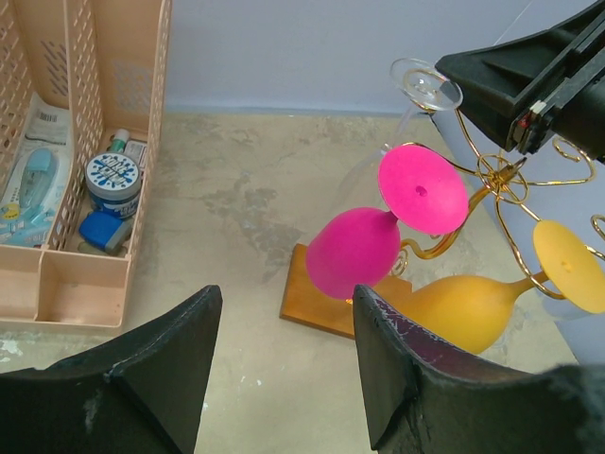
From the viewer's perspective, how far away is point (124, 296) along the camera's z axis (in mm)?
405

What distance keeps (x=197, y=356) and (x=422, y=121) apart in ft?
3.060

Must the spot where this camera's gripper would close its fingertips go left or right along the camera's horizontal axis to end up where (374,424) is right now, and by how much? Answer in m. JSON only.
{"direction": "right", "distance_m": 0.027}

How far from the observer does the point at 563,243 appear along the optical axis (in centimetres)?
28.1

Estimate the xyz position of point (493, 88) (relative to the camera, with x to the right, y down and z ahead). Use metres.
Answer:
(0.143, -0.108, 0.279)

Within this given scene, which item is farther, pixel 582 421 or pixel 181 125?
pixel 181 125

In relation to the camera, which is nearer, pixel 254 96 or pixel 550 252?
pixel 550 252

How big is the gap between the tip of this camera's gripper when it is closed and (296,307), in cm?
38.8

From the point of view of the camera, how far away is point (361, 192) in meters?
0.716

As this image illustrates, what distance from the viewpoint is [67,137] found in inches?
19.96

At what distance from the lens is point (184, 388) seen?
10.1cm

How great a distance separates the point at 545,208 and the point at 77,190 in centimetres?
84.7

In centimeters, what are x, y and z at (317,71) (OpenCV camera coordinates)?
(2.0, -31.2, 72.1)

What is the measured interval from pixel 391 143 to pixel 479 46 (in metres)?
0.295

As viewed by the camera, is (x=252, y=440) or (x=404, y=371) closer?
(x=404, y=371)

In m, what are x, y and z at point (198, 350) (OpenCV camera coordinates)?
(-0.034, 0.037, 0.114)

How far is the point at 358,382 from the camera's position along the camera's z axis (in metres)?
0.526

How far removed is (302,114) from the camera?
769 mm

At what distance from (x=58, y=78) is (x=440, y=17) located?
0.669m

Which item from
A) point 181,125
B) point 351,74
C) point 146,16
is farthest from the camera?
point 351,74

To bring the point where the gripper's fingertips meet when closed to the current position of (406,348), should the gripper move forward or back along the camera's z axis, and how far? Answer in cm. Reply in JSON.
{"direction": "back", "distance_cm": 6.5}

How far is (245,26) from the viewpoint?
588mm

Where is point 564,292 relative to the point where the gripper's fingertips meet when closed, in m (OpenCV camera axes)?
(0.183, 0.018, 0.099)

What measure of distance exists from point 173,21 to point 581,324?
921 mm

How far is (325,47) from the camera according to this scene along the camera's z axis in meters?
0.677

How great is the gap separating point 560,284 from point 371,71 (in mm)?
642

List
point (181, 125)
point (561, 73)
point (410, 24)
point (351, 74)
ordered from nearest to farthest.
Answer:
point (561, 73), point (181, 125), point (410, 24), point (351, 74)
